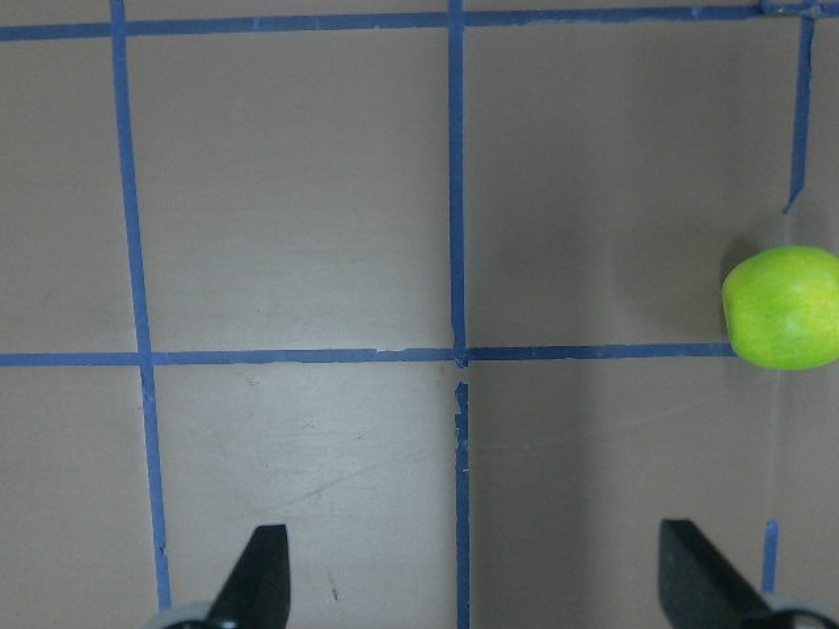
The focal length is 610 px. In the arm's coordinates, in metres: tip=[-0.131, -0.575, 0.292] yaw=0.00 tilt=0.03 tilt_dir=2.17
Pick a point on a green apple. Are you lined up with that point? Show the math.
Green apple: pixel (779, 294)
Where the gripper would land: (448, 356)
Offset right in the picture: about 0.211 m
Offset up in the picture: about 0.048 m
Picture right, in the arm's axes = (cos(yaw), sin(yaw)) = (cos(0.00), sin(0.00)) = (1.000, 0.000)
Picture up, in the arm's axes = (-sin(yaw), cos(yaw)) = (0.000, 1.000)
Move = offset right * picture right + offset up * picture up = 0.211 * (1.000, 0.000) + 0.048 * (0.000, 1.000) = (0.211, 0.048) m
New position = tip + move = (-0.131, -0.575) + (0.211, 0.048) = (0.080, -0.527) m
Distance to move = sqrt(0.211^2 + 0.048^2) = 0.216 m
Lined up (within 0.02 m)? 0.216 >= 0.02, so no
